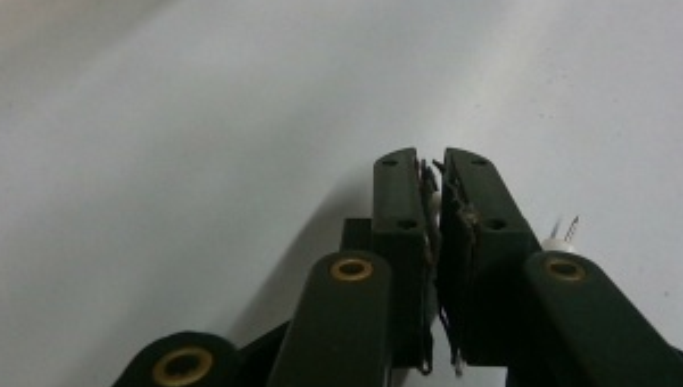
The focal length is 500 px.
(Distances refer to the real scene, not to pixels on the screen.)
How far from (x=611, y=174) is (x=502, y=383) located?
6.6cm

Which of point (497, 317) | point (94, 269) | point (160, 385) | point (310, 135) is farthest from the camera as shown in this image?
point (310, 135)

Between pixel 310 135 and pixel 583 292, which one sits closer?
pixel 583 292

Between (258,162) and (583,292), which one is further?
(258,162)

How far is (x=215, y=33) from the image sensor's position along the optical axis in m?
0.130

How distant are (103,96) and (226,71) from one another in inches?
1.11

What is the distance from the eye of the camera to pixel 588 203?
0.397 ft

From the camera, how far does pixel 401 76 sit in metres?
0.132

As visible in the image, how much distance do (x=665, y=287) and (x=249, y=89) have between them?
0.367ft

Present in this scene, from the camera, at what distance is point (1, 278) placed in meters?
0.096

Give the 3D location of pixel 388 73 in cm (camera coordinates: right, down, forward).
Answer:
(1.3, -3.2, 13.2)

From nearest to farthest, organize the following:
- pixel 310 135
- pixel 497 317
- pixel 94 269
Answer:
pixel 497 317
pixel 94 269
pixel 310 135

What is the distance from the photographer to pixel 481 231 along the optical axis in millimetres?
72

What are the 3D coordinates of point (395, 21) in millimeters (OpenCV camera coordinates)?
(16, -50, 141)

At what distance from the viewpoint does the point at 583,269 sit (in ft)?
0.218

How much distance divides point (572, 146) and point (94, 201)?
11.6 cm

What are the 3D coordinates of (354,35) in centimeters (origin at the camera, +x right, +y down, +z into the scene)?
(0.4, -4.4, 13.6)

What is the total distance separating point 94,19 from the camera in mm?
127

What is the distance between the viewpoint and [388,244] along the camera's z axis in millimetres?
74

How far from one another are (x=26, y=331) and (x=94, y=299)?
0.45 inches

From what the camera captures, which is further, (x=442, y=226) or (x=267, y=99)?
(x=267, y=99)

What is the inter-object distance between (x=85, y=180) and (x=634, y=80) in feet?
0.497

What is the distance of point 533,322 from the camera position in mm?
63
